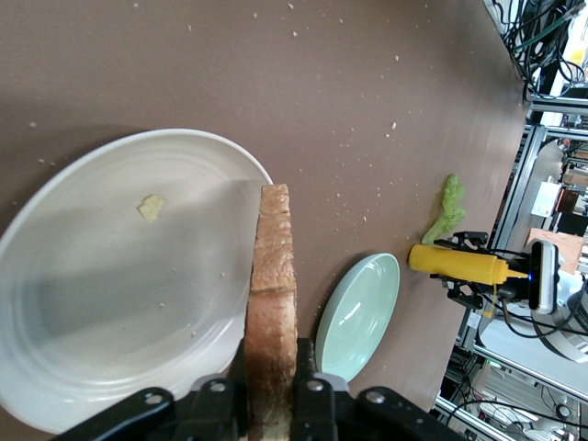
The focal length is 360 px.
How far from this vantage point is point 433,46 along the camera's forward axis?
47.7cm

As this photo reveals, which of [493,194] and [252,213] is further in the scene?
[493,194]

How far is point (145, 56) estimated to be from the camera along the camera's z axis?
0.657ft

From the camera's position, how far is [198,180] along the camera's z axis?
23.8cm

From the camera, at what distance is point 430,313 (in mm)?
920

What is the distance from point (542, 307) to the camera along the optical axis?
1.764ft

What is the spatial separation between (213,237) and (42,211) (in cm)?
10.6

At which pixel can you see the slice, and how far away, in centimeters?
(274,266), 15.0 centimeters

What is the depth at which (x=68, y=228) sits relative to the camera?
0.185 m

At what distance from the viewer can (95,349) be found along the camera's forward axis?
20.9 centimetres

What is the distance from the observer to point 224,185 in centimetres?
25.2

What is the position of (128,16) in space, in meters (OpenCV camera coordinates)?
(-0.090, -0.110, 0.188)

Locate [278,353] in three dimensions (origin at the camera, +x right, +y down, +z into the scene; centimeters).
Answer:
(-0.6, 4.4, 12.2)

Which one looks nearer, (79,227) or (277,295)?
(277,295)

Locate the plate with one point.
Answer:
(110, 303)

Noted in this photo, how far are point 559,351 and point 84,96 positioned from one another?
81.8 cm

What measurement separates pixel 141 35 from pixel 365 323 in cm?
48.5

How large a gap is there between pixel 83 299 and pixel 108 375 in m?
0.061

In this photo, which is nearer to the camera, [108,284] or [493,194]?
[108,284]
